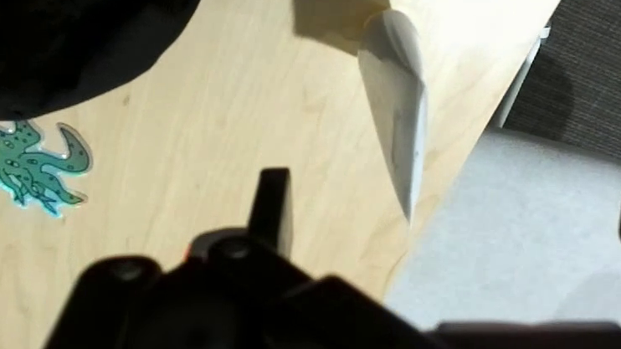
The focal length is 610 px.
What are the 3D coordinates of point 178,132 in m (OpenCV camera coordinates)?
(-0.070, -0.023, 0.333)

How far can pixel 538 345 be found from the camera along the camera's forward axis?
9.3 centimetres

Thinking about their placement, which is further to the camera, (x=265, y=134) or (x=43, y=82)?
(x=265, y=134)

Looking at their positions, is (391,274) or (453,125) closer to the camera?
(453,125)

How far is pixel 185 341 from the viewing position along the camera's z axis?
0.12 meters

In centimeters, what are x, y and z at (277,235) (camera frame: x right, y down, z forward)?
(-0.7, 1.2, 12.7)

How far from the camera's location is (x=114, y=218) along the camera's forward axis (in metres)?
0.36

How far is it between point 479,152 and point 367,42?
0.44 m

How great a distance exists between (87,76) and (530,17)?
0.21m

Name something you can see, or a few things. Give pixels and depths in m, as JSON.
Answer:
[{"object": "light tan wooden counter", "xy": [241, 96], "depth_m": 0.321}]

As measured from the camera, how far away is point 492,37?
0.986 ft

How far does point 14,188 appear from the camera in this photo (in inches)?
13.93

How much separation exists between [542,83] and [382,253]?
0.86 meters

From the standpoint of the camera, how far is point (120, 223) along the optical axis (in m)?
0.37

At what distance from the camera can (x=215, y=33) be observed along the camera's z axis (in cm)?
30.3

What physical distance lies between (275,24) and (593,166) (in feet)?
1.74

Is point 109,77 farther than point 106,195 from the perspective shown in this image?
No

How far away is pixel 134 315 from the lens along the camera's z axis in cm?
10.0
